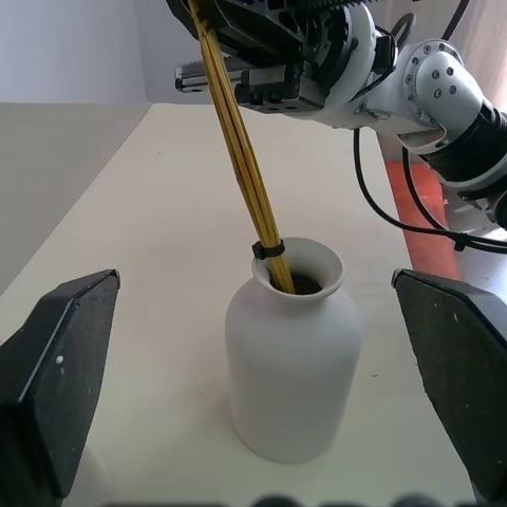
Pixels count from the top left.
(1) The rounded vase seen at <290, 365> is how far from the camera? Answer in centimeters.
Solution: 21.1 cm
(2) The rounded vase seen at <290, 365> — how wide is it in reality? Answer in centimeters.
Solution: 7.1 cm
